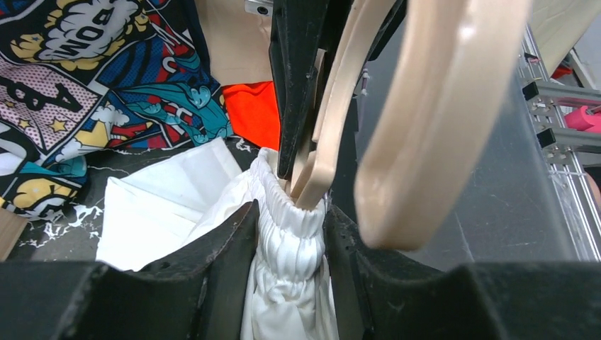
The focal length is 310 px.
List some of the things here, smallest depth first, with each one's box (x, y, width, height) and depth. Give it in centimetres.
- colorful comic print fabric: [0, 0, 232, 217]; 37.4 cm
- white folded cloth: [97, 140, 241, 200]; 38.5 cm
- orange cloth: [223, 81, 57, 69]; 45.9 cm
- metal wire rack: [518, 27, 83, 234]; 57.3 cm

